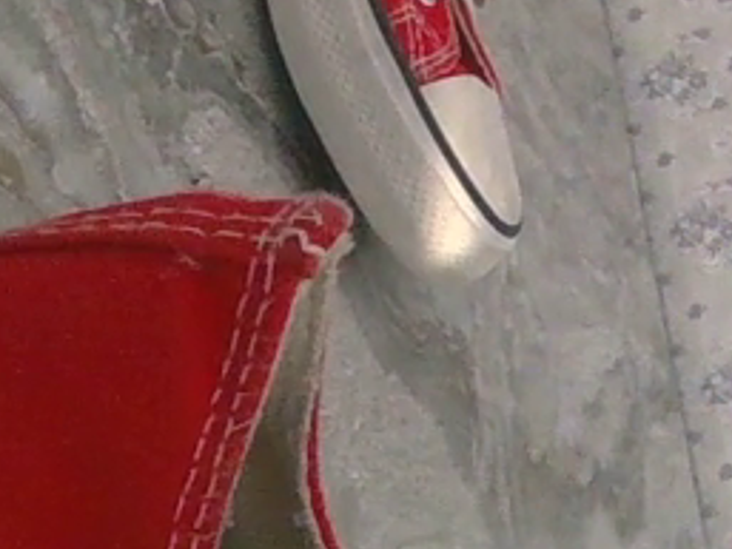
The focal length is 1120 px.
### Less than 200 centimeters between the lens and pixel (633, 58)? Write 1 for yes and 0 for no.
1

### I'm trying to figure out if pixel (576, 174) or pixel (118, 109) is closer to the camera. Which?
It's pixel (118, 109).

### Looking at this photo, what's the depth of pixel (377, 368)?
Roughly 30.7 centimeters.

